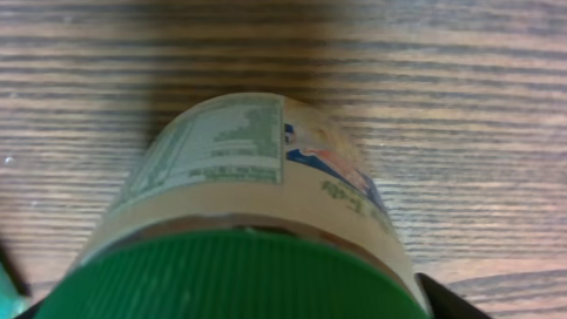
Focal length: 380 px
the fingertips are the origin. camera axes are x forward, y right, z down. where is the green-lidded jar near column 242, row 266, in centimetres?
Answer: (-4.2, -0.3, -1.9)
